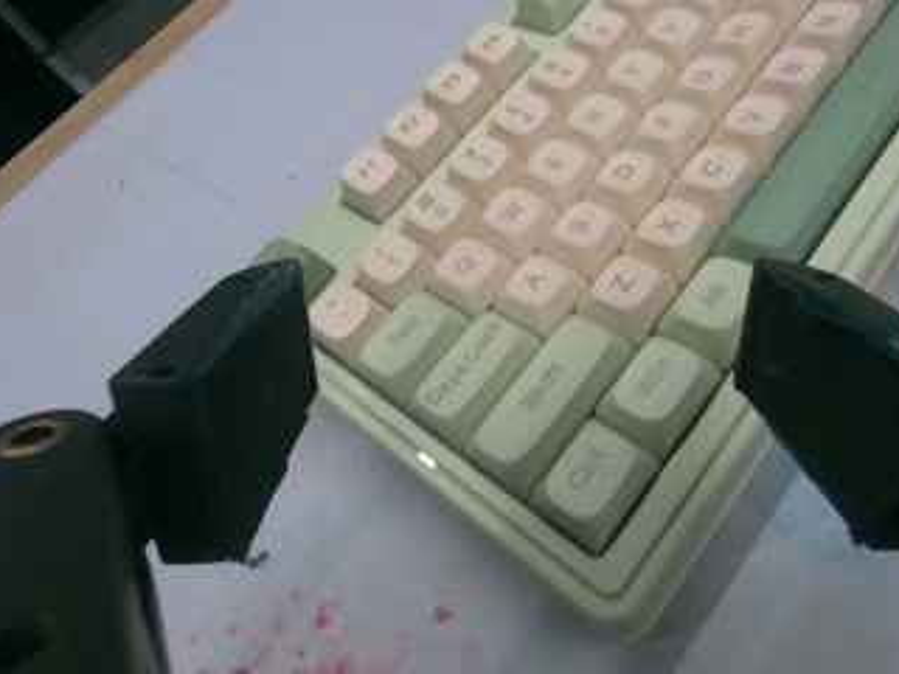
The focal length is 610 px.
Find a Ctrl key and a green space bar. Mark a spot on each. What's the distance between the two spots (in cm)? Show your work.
Ctrl key: pixel (591, 487), depth ≈ 11.8 cm
Green space bar: pixel (782, 223), depth ≈ 13.5 cm
Difference across the image ≈ 7.1 cm
Depth difference = 13.5 - 11.8 = 1.7 cm
Distance = √(difference across the image² + depth difference²) = √(7.1² + 1.7²) = 7.3 cm
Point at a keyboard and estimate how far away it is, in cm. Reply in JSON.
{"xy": [644, 144], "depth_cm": 15.8}
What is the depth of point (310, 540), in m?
0.164
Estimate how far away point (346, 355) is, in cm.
15.3
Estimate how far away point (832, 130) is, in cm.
14.3
